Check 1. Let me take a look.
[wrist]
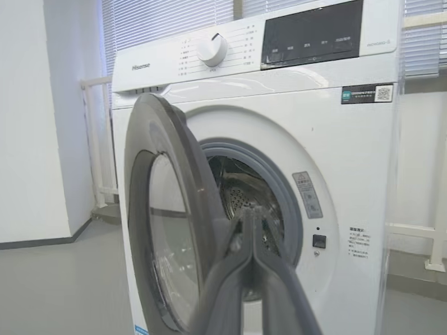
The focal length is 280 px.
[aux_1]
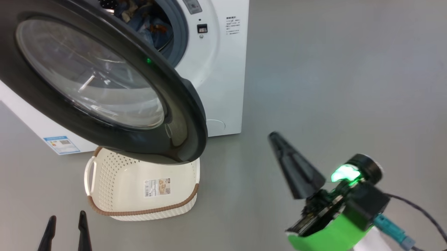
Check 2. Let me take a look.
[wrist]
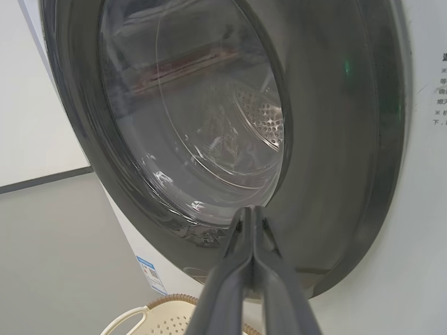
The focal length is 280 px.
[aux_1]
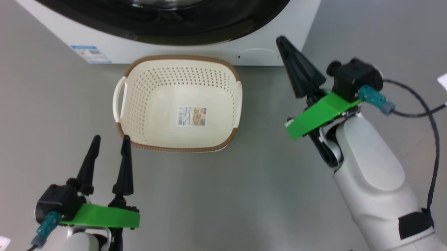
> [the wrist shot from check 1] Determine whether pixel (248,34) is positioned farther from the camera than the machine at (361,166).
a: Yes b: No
a
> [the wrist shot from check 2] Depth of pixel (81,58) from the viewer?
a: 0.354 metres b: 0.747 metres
a
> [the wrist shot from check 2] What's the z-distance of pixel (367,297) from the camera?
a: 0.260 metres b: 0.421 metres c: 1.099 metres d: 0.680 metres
a
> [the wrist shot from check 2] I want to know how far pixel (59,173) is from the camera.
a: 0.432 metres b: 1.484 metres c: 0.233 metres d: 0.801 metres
b
